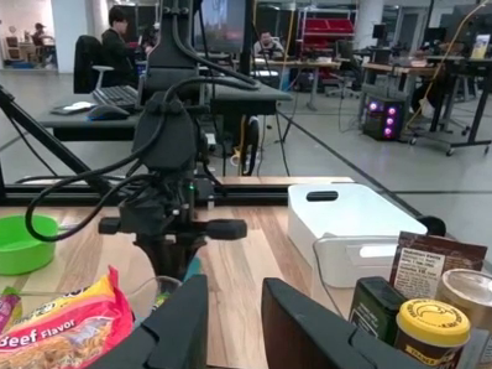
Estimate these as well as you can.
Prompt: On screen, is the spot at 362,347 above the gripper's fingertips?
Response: No

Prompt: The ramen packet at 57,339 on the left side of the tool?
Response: Yes

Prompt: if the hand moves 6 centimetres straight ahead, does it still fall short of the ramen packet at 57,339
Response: Yes

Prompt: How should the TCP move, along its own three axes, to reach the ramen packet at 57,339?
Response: Left by 10.6 centimetres, down by 11.0 centimetres, forward by 12.8 centimetres

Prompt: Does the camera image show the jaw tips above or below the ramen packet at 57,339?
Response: Above

